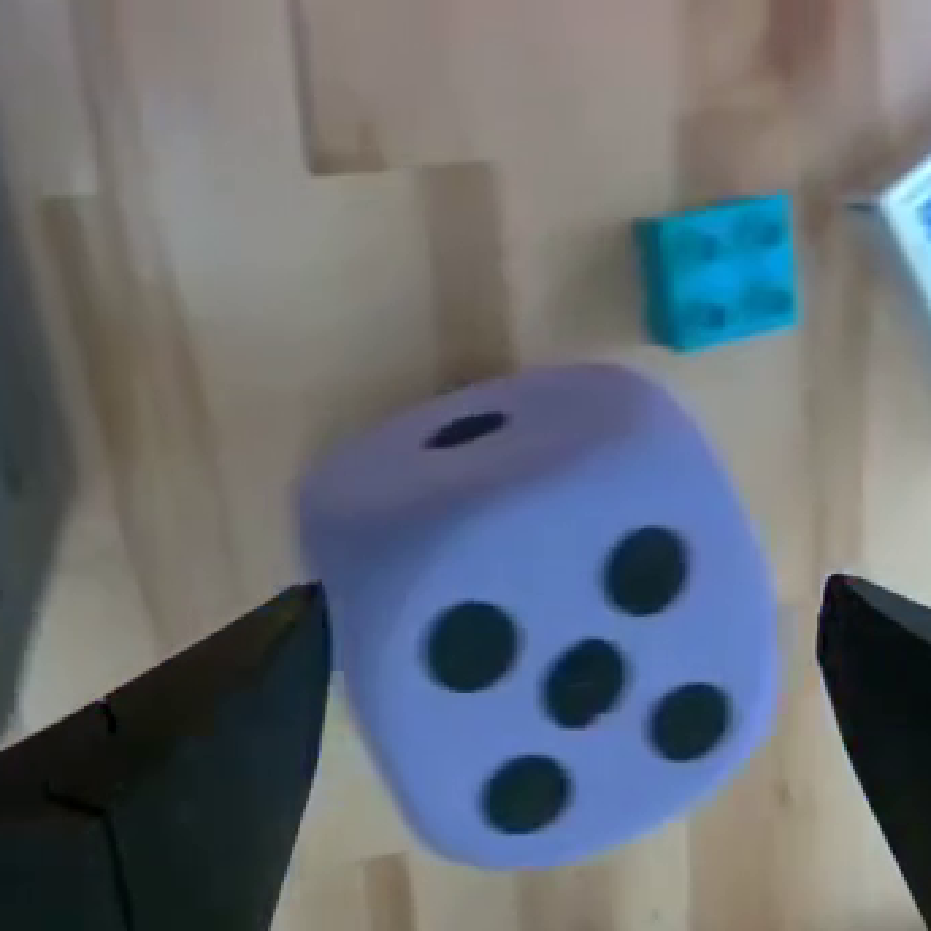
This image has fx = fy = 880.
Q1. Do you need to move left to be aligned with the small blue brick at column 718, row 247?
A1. No.

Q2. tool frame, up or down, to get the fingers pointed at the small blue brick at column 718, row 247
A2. You'd move up.

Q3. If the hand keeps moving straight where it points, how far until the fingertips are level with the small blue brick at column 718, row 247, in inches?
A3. The small blue brick at column 718, row 247 is 4.4 in ahead.

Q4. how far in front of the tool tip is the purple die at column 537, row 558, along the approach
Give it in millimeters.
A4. Close to 37 mm.

